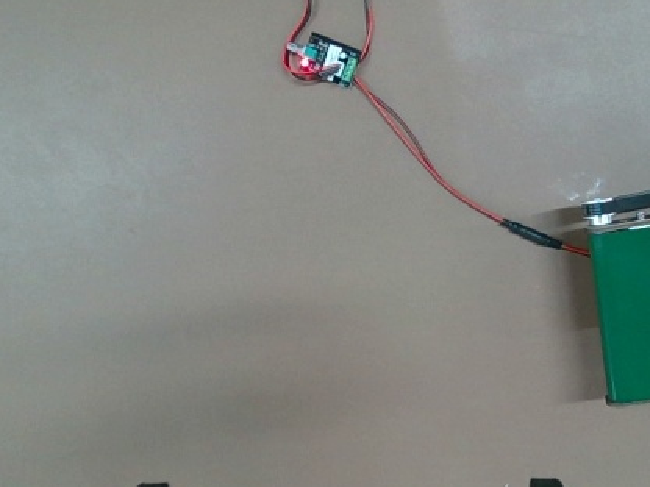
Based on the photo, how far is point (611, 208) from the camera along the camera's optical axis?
1.577 ft

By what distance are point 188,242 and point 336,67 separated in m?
0.219

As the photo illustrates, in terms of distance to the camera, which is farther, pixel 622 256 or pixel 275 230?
pixel 275 230

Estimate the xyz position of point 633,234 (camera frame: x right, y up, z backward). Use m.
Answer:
(0.254, 0.007, -0.474)

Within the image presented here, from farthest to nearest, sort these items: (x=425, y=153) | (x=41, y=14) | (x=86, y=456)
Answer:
(x=86, y=456)
(x=41, y=14)
(x=425, y=153)

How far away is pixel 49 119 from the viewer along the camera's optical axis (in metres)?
0.613

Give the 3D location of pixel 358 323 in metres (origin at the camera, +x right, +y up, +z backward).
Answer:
(0.034, -0.078, -0.588)

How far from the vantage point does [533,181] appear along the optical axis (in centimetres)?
54.7

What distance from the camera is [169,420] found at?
0.631m

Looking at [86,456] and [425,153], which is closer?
[425,153]

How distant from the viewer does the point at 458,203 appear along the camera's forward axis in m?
0.560

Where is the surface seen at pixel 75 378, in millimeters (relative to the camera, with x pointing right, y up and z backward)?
(-252, -138, -641)

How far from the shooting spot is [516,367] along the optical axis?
22.40 inches

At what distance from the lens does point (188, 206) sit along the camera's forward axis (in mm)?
601

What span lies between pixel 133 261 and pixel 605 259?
440mm

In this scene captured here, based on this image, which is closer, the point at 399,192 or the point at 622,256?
the point at 622,256

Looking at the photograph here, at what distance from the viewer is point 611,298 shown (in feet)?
1.587

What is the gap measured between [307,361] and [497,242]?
0.219 metres

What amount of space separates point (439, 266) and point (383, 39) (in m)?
0.215

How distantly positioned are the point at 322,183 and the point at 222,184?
0.315 feet

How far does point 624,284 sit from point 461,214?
0.158 m

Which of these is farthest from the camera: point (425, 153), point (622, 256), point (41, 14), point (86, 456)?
point (86, 456)

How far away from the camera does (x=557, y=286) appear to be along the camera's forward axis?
554mm
